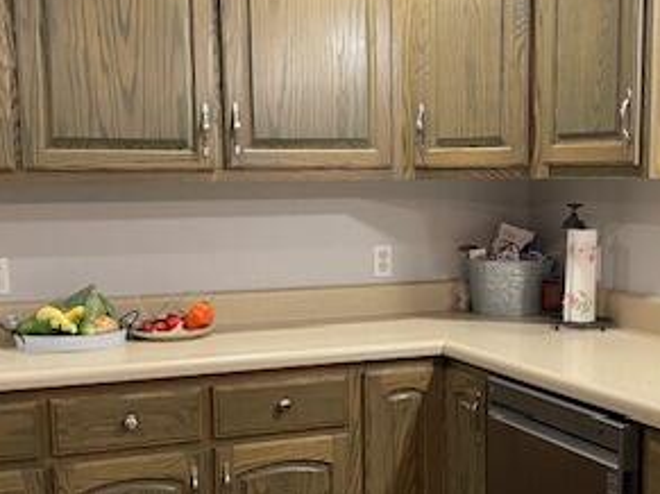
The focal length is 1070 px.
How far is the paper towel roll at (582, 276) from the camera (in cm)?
311.9
